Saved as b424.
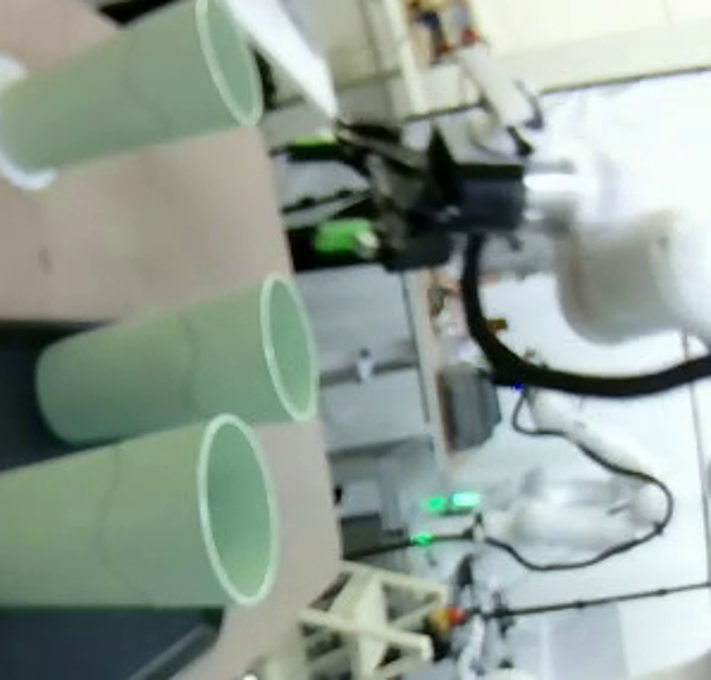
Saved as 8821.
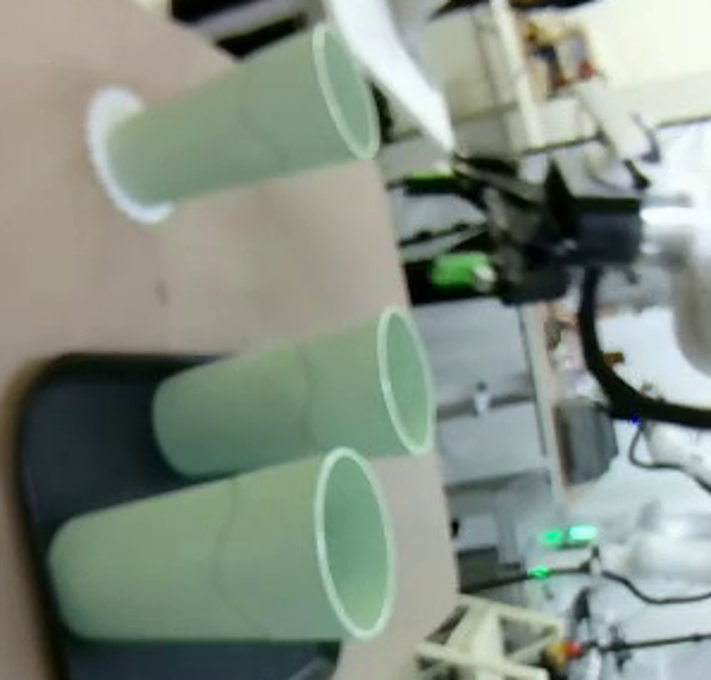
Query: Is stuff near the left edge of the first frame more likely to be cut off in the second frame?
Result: no
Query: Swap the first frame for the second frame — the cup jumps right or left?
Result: right
